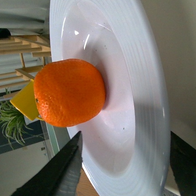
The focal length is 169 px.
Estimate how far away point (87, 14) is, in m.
0.145
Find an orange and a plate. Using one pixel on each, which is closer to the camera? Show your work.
Orange: pixel (70, 93), depth ≈ 14.1 cm
Plate: pixel (141, 79), depth ≈ 7.6 cm
Comparison: 7.6 < 14.1
Closer: plate
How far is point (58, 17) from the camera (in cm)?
18.0
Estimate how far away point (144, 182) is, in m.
0.094
